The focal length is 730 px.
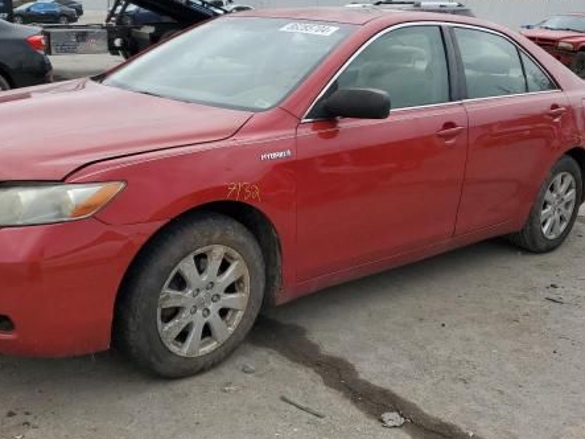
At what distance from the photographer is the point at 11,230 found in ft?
8.53

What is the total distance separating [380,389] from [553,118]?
2442 mm

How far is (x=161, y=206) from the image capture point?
2.85 metres

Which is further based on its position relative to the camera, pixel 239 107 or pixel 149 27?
pixel 149 27

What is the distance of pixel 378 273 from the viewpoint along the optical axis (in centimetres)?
432

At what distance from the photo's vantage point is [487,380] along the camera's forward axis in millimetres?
3415

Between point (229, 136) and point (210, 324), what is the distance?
0.82 m

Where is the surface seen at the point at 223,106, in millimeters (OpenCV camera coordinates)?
(-326, -535, 3433)

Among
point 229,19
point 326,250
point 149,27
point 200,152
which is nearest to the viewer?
point 200,152

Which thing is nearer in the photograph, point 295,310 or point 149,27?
point 295,310

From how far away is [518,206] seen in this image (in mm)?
4753

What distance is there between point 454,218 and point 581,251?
5.10 feet

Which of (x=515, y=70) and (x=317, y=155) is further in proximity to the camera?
(x=515, y=70)

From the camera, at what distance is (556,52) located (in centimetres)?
1823

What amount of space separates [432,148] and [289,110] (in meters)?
0.97

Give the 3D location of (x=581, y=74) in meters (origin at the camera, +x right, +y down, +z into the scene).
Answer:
(7.19, -3.61, 18.46)

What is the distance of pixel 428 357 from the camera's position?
359 cm

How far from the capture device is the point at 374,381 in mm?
3333

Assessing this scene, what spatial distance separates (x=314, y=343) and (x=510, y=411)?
0.96 meters

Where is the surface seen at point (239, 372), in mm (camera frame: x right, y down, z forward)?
(-240, 687, 3316)

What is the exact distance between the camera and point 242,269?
10.6 feet

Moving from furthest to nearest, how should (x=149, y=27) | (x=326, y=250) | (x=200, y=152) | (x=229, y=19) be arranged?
(x=149, y=27) > (x=229, y=19) > (x=326, y=250) > (x=200, y=152)

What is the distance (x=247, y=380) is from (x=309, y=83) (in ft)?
4.60
